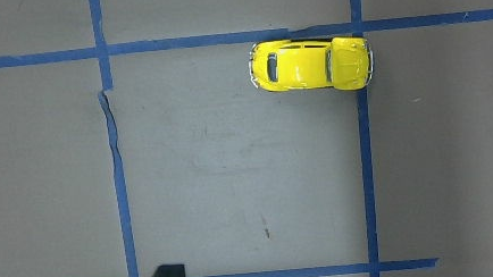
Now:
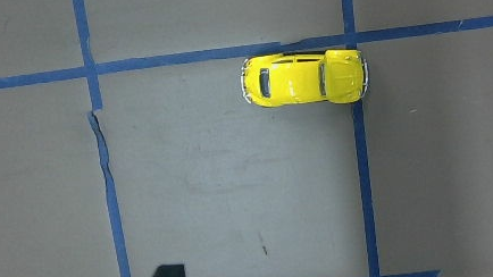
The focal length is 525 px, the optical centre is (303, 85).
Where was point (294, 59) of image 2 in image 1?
[302, 45]
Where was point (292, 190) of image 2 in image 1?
[295, 174]
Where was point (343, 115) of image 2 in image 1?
[348, 101]
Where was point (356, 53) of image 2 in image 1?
[362, 41]
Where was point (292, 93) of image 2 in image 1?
[298, 79]
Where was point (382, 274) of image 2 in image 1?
[381, 260]
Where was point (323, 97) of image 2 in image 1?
[328, 83]
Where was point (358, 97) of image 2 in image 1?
[363, 84]
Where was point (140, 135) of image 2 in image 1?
[148, 116]
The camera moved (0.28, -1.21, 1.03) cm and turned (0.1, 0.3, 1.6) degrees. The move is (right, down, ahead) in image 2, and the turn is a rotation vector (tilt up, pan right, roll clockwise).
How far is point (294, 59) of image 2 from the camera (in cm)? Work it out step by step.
Same point in image 1: (302, 45)
Lens distortion: small
Without the rotation = (302, 45) rotated by (-0.1, -0.3, -1.6) degrees = (298, 46)
Parallax in y = 46 − 59 = -13 px
Pixels from centre = 46 − 85 = -39 px
Depth = (focal length × move down − pixels from centre × move ahead) ÷ parallax = (525 × (-1.21) − (-39) × 1.03) ÷ (-13) = (-635.25 − (-40.17)) ÷ (-13) = -595.08 ÷ (-13) = 45.8 cm
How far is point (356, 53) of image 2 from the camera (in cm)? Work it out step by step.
Same point in image 1: (362, 41)
Lens distortion: small
Without the rotation = (362, 41) rotated by (-0.1, -0.3, -1.6) degrees = (358, 40)
Parallax in y = 40 − 53 = -13 px
Pixels from centre = 40 − 85 = -45 px
Depth = (focal length × move down − pixels from centre × move ahead) ÷ parallax = (525 × (-1.21) − (-45) × 1.03) ÷ (-13) = (-635.25 − (-46.35)) ÷ (-13) = -588.9 ÷ (-13) = 45.3 cm
